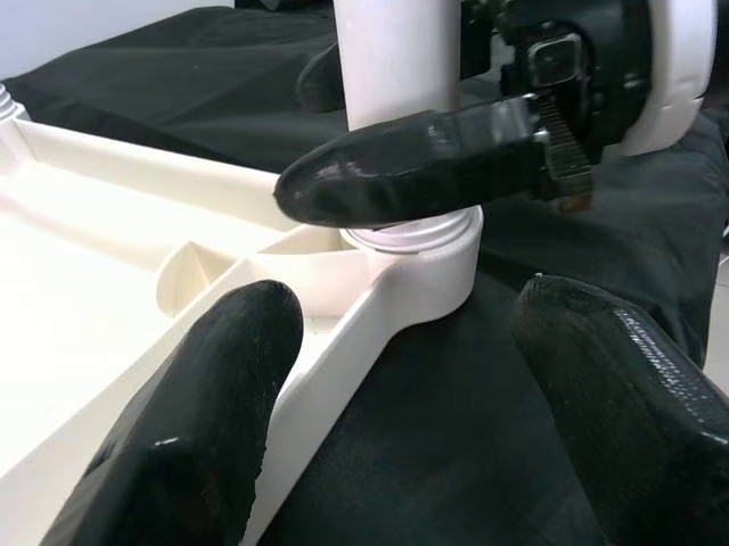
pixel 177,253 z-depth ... 176 millimetres
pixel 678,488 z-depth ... 56 millimetres
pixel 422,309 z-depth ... 164 millimetres
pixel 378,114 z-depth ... 127 millimetres
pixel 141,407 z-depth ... 60 millimetres
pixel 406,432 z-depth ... 141 millimetres
